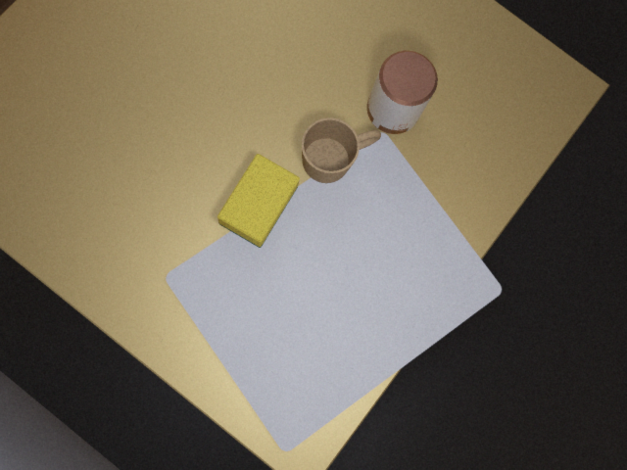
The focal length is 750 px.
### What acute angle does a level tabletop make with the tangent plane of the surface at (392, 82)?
roughly 0°

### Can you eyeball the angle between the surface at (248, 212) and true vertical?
roughly 90°

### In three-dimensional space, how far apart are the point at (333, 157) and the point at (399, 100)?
roughly 5in

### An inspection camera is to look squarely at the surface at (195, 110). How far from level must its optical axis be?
roughly 90°

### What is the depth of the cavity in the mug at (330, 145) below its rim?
roughly 2in

